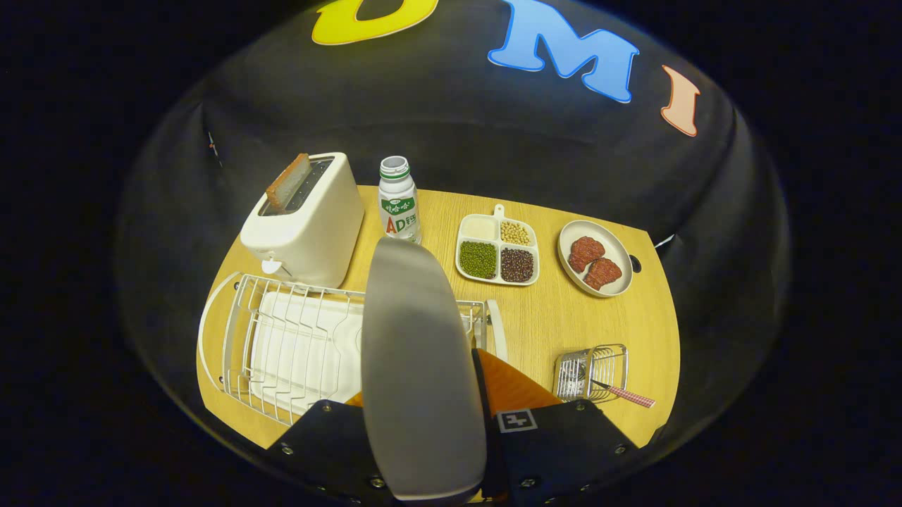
the white divided dish near (480, 226) width: 0.158 meters
more distant: the bottle near (399, 213) or the white divided dish near (480, 226): the white divided dish
nearer item, the white toaster near (299, 238) vs the white plate near (581, 227): the white toaster
